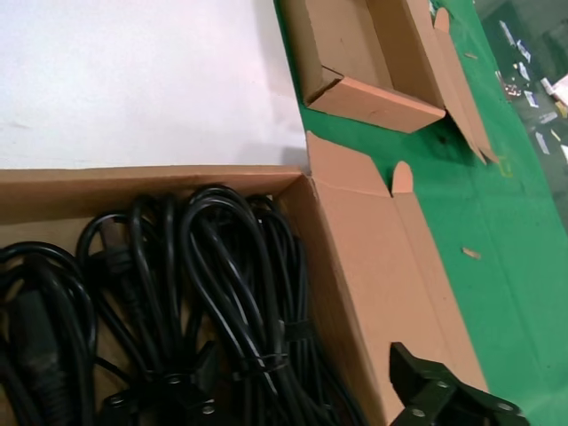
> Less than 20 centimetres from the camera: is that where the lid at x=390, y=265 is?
nope
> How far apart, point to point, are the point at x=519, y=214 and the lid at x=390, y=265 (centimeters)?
about 37 centimetres
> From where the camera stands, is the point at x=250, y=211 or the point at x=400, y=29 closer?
the point at x=250, y=211
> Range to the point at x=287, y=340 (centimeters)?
about 22 centimetres
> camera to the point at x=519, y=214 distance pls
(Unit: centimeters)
about 56 centimetres
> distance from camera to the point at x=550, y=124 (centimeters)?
about 236 centimetres
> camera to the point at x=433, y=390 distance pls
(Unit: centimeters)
about 12 centimetres
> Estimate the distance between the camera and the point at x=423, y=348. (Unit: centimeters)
about 32 centimetres
